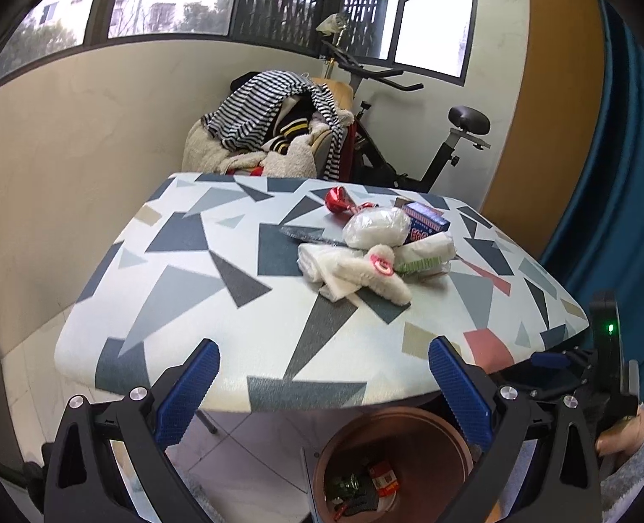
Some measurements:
Give the depth of the point at (417, 425) relative to the camera. No need to be exact.
361 mm
Which is closer: the point at (428, 325), the point at (184, 352)?
The point at (184, 352)
From where the camera sits, does the point at (461, 318) lie nearer than the point at (163, 380)? Answer yes or no.
No
Quick one: depth of the point at (475, 280)? No need to be exact.
411 mm
